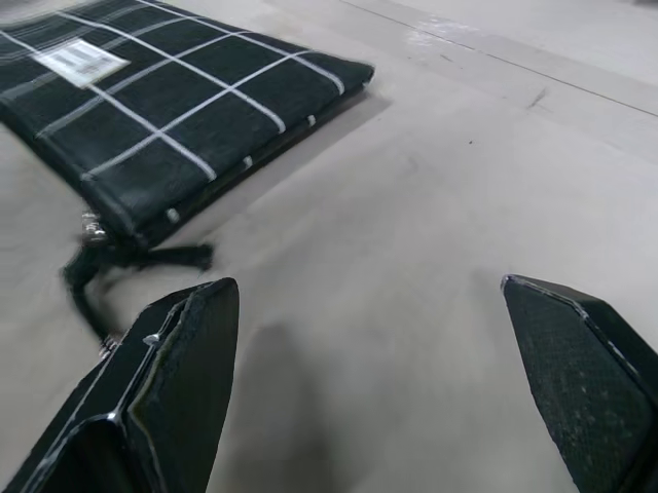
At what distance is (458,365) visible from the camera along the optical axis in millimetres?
102

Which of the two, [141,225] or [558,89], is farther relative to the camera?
[558,89]

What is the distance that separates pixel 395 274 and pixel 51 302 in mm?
100

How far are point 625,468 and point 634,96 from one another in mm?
177

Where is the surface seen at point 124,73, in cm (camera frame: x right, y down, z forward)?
(-8.8, -7.6, 17.8)

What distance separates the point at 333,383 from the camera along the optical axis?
10.1 cm

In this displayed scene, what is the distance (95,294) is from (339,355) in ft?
0.244

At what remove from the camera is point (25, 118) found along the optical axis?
162 mm

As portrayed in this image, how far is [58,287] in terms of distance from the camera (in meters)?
0.120

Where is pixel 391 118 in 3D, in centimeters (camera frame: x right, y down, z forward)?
(2.8, -5.4, 17.1)

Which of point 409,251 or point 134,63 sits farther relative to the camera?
point 134,63

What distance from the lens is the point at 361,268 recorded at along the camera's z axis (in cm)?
12.2

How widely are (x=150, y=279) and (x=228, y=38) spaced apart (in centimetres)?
13.0

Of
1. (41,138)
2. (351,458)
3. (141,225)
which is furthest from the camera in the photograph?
(41,138)

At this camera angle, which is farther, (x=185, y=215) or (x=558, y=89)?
(x=558, y=89)

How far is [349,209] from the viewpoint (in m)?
0.138

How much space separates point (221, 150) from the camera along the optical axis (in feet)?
0.452

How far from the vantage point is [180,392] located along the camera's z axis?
0.217 ft

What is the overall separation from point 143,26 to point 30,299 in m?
0.162

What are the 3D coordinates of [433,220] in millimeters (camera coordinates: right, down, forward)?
(36, -8, 133)

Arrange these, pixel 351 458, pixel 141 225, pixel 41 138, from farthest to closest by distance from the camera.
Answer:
pixel 41 138 → pixel 141 225 → pixel 351 458

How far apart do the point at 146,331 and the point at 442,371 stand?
0.232 feet

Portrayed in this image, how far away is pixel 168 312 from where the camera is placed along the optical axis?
0.072 meters
